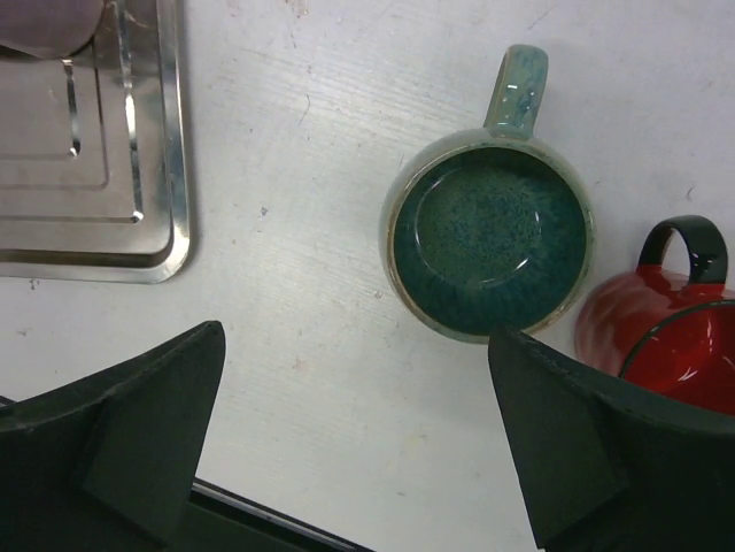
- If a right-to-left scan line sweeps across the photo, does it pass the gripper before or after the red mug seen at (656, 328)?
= after
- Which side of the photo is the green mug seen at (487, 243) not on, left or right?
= left
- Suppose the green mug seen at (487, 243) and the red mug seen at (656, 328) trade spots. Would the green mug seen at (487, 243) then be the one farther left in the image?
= no
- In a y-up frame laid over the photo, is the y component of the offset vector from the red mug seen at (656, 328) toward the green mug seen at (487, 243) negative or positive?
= positive
